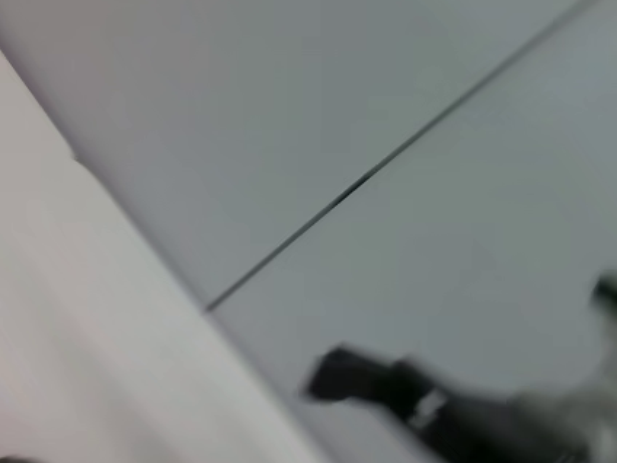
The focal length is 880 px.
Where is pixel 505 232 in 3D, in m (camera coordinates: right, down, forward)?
(0.175, 0.001, 0.782)

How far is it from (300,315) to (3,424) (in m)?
0.417

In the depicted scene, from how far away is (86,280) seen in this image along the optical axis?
64.1 cm

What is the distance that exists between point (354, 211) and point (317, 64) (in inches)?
5.58

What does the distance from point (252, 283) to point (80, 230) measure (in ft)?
0.591

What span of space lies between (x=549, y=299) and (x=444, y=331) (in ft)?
0.317

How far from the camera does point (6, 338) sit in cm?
48.4

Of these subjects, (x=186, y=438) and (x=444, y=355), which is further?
(x=444, y=355)

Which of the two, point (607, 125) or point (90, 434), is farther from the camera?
point (607, 125)

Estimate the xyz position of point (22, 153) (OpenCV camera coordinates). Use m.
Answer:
(-0.227, -0.063, 0.724)

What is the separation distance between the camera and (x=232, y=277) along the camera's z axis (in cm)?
83.4

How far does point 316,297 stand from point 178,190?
0.550ft

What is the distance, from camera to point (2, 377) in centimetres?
45.3

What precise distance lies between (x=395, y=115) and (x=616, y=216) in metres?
0.215

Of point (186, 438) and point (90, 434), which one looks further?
point (186, 438)

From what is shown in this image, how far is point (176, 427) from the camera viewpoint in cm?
58.5

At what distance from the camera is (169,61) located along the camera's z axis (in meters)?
0.853

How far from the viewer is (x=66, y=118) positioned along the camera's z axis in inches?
34.41

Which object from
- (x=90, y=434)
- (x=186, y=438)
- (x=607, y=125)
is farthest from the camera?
(x=607, y=125)

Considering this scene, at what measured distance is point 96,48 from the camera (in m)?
0.870

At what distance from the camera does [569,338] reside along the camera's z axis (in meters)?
0.773

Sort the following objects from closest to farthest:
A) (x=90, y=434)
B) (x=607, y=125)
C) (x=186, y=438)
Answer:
1. (x=90, y=434)
2. (x=186, y=438)
3. (x=607, y=125)

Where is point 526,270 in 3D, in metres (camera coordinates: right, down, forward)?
(0.193, 0.034, 0.778)
